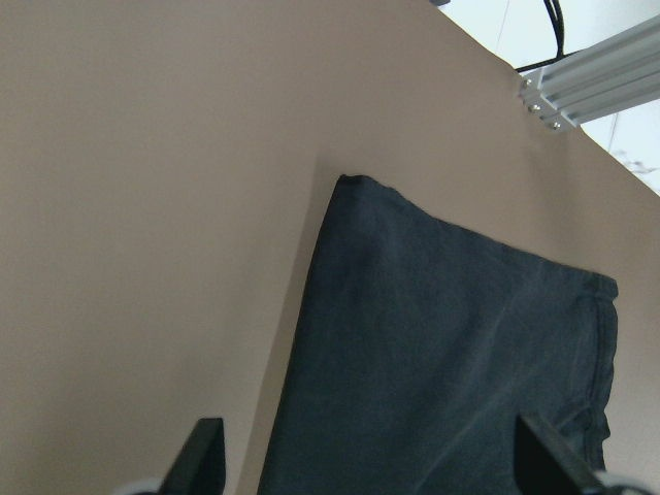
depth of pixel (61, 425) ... 0.257 m
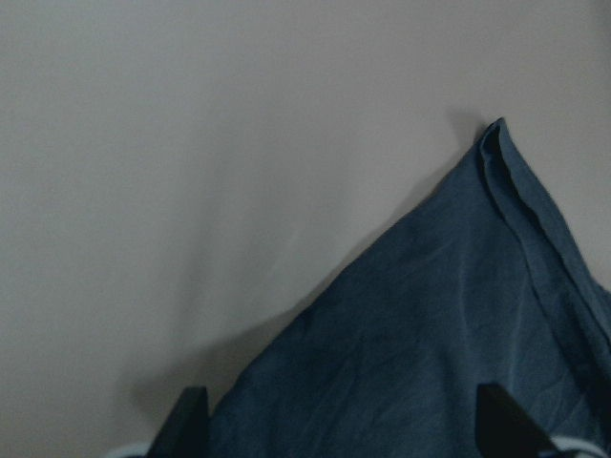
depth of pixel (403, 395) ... 0.280 m
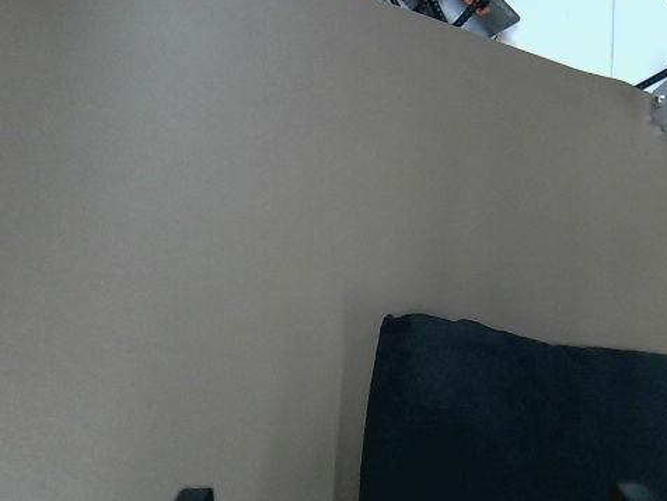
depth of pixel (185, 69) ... 0.348 m
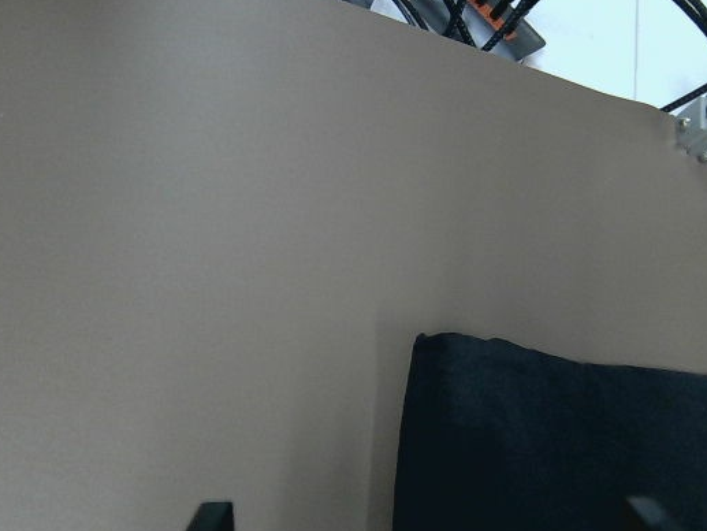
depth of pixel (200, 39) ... 0.355 m
